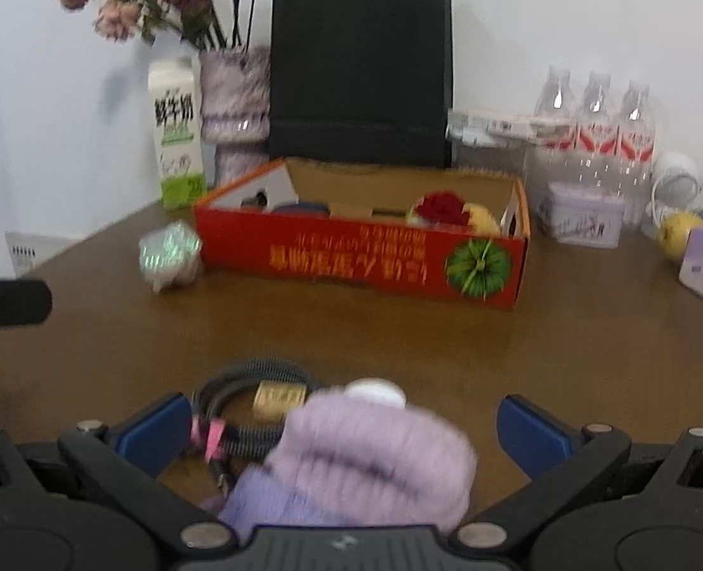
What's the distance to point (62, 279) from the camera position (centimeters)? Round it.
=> about 47 cm
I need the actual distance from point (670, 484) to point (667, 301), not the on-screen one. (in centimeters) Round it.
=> about 45 cm
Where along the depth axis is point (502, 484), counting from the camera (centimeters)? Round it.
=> about 23 cm
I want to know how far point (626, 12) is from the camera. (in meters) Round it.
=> about 0.51 m
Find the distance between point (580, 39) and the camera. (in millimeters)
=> about 556 mm
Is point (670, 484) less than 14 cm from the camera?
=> yes
